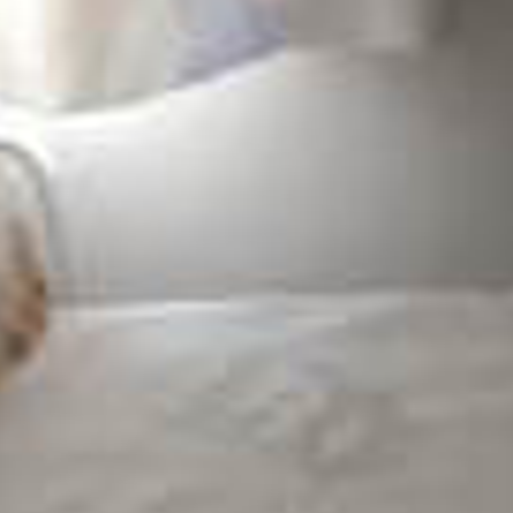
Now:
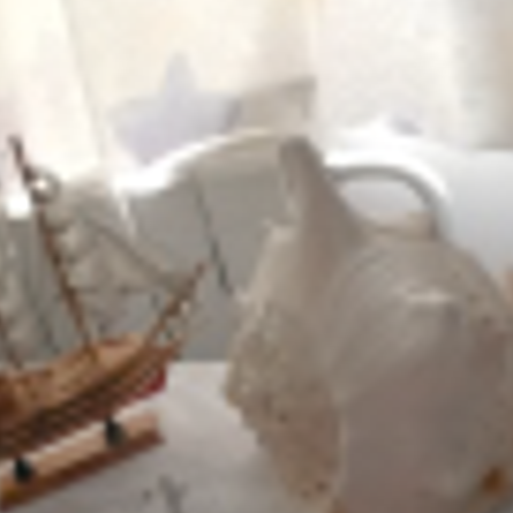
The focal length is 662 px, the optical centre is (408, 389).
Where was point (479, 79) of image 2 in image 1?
[52, 40]
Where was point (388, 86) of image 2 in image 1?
out of view
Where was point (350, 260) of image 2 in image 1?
out of view
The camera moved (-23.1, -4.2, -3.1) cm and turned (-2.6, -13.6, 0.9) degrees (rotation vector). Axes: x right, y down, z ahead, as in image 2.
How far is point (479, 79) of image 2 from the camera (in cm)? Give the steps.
Same point in image 1: (52, 40)
Lens distortion: too large to triangulate
Depth ≈ 46.9 cm
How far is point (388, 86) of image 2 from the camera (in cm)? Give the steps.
Same point in image 1: out of view, so can't triangulate
Depth ≈ 49.8 cm
